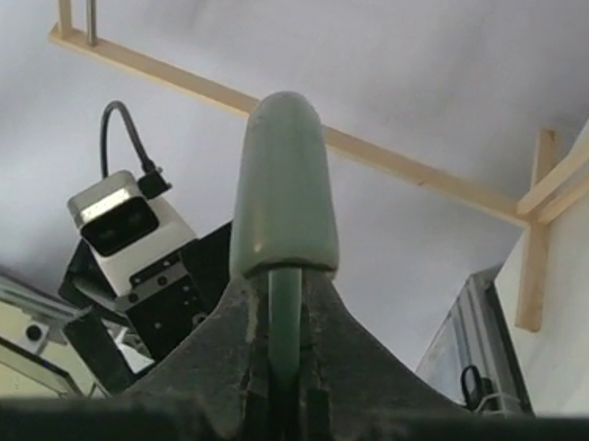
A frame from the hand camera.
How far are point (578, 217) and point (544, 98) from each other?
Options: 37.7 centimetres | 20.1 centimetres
20.1 centimetres

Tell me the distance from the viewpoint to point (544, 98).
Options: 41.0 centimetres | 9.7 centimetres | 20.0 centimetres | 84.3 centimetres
84.3 centimetres

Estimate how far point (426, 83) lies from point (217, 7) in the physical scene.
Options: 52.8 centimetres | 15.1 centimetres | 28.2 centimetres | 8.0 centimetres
28.2 centimetres

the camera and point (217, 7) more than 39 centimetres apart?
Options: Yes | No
Yes

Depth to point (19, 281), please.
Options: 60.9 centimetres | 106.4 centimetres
106.4 centimetres

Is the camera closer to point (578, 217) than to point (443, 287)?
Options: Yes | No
Yes

